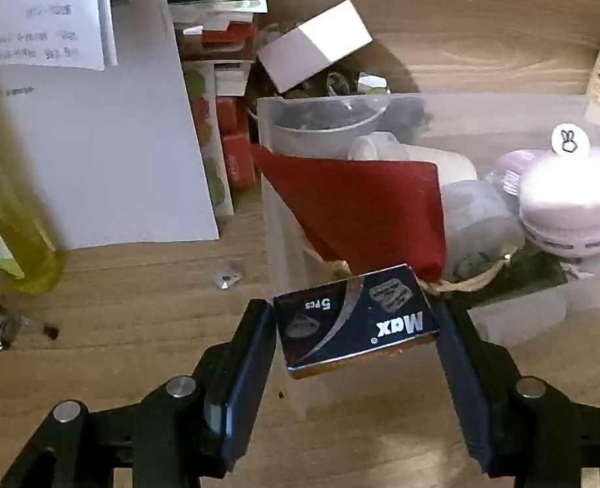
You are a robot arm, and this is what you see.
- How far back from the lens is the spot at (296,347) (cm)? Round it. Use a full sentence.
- The z-distance from the camera to the spot at (296,347) is 12 cm.
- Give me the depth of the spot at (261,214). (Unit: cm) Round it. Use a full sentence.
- The spot at (261,214) appears at a camera distance of 28 cm.
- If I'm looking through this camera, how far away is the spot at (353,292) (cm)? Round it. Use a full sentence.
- The spot at (353,292) has a depth from the camera of 13 cm.
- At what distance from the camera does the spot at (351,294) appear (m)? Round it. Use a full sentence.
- Looking through the camera, the spot at (351,294) is about 0.13 m away.
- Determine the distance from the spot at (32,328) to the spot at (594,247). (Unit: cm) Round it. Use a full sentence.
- Taking depth into account, the spot at (32,328) and the spot at (594,247) are 32 cm apart.
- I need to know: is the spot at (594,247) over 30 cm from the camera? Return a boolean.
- False
